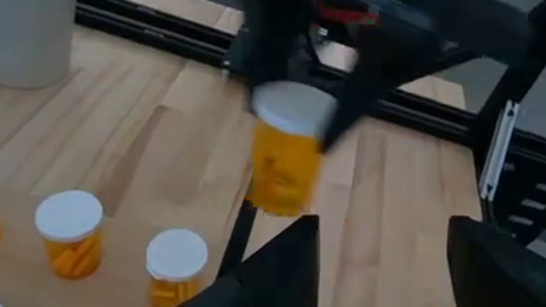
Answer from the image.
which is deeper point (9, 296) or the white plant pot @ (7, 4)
It would be the white plant pot @ (7, 4).
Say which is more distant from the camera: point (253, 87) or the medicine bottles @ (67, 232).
the medicine bottles @ (67, 232)
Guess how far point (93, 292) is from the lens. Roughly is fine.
Looks like 412 mm.
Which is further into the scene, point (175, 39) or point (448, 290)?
Point (175, 39) is deeper.
